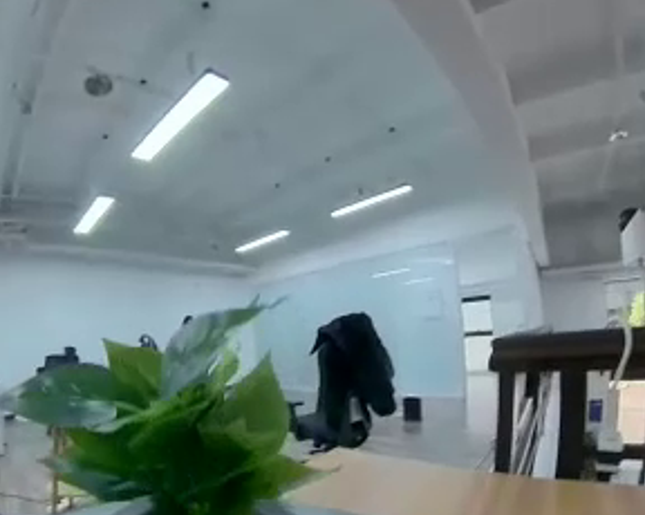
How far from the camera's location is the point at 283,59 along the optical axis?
11.026ft

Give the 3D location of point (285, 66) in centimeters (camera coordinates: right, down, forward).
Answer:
(-27.0, -198.1, 346.4)

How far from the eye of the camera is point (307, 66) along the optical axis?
353.6cm

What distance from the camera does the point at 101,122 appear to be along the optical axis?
3.331 metres

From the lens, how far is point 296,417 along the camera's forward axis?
2.180 meters

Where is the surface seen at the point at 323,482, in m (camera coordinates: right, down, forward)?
(0.031, 0.458, 0.626)

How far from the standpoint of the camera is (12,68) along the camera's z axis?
2.049 meters

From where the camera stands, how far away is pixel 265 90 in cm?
373.2

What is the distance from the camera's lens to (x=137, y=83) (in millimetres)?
3019

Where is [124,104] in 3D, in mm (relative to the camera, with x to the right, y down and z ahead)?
(-1989, -1791, 3222)

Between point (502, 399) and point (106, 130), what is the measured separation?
174.12 inches

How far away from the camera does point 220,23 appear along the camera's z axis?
8.973ft

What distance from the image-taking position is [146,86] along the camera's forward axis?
3.094m
